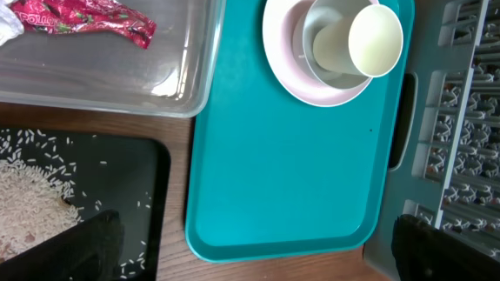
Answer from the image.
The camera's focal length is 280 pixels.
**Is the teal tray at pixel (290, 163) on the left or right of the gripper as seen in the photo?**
Right.

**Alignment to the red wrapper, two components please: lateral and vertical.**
Left by 0.171 m, then up by 0.057 m.

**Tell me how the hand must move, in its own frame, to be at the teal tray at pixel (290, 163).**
Right by 0.042 m, then down by 0.148 m, then forward by 0.257 m.

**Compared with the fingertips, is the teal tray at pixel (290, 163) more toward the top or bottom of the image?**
Top.

